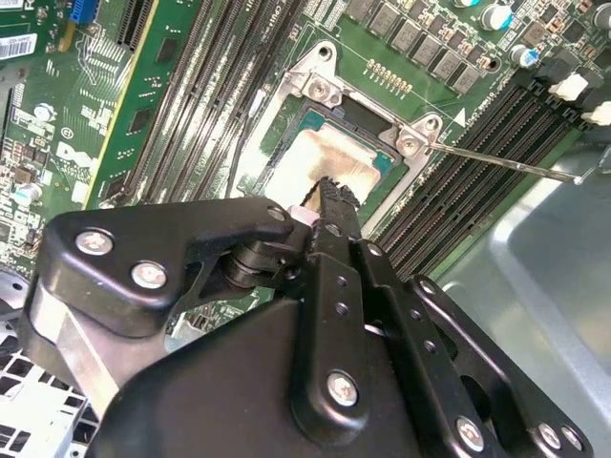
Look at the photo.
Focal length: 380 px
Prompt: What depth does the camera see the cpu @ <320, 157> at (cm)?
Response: 16.7

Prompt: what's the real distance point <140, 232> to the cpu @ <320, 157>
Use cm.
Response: 10.3

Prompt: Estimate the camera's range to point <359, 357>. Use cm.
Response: 7.1

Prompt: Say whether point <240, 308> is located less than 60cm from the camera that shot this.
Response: yep

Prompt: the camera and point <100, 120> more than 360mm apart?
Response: nope

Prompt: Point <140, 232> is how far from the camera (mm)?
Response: 78

